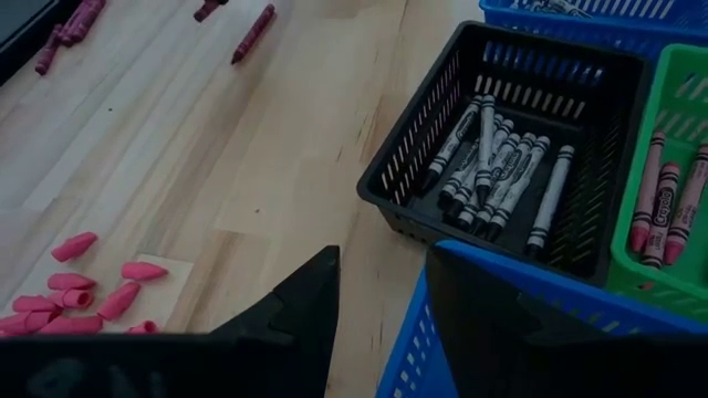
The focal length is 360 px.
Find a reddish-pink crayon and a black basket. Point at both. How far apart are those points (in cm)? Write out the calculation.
Reddish-pink crayon: at (637, 232), depth ≈ 19.3 cm
Black basket: at (569, 87), depth ≈ 23.2 cm
Offset across the image ≈ 9.3 cm
Depth offset = 23.2 - 19.3 = 3.9 cm
Straight-line distance = √(offset across the image² + depth offset²) = √(9.3² + 3.9²) = 10.1 cm
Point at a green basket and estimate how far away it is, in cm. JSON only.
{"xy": [677, 105], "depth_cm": 21.6}
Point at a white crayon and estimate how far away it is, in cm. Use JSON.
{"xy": [549, 202], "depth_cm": 20.9}
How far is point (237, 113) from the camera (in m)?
0.297
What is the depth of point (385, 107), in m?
0.281
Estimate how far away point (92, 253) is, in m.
0.240
